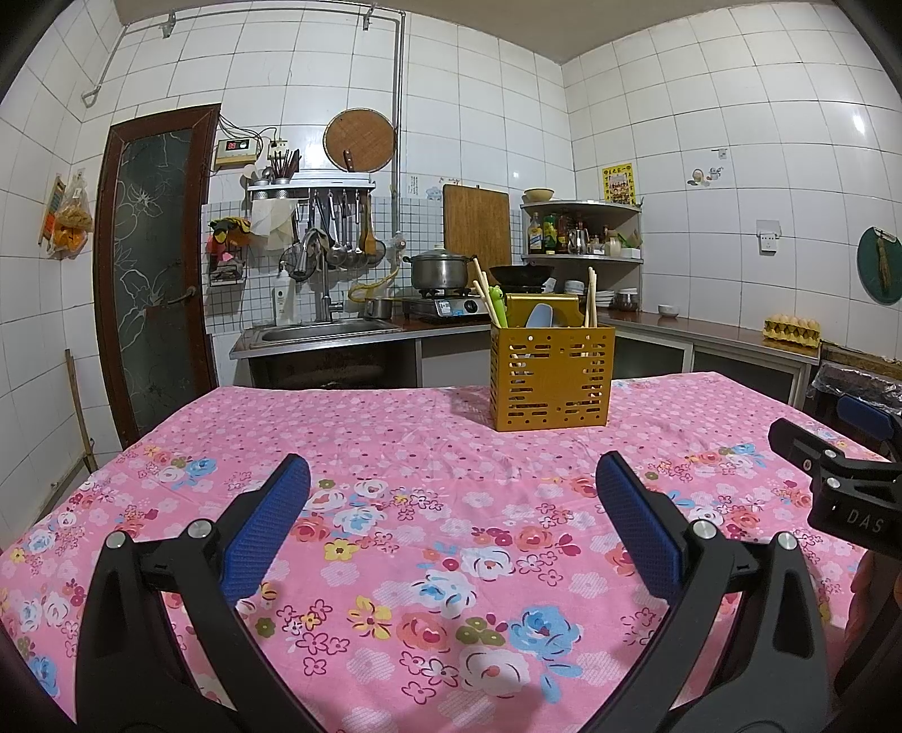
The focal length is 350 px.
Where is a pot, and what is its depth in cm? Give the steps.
Pixel: (440, 271)
Edges: (437, 247), (438, 289)
Apparent size = √((438 - 437)² + (289 - 247)²) = 42 px
Real size ≈ 17.9 cm
Distance = focal length · real size / apparent size = 350 · 17.9 / 42 = 149.2 cm
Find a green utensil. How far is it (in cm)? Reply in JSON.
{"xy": [496, 302], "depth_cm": 45.5}
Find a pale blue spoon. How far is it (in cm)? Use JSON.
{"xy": [540, 316], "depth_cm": 45.3}
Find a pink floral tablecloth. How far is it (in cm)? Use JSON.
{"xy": [395, 429], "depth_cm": 42.1}
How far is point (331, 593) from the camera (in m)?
0.177
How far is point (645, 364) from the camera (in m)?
1.379
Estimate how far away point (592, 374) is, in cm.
41.4
